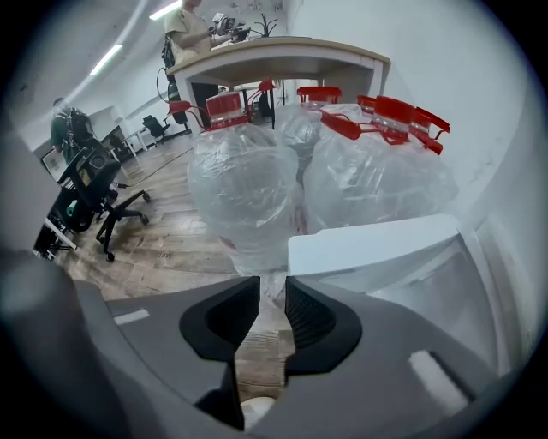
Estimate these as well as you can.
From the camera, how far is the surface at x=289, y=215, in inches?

10

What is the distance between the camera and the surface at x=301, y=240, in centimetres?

12

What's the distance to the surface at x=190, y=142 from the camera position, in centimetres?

202

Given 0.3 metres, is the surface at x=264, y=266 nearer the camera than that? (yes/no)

no

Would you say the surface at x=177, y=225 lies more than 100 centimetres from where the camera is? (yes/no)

no

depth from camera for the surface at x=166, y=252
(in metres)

0.57

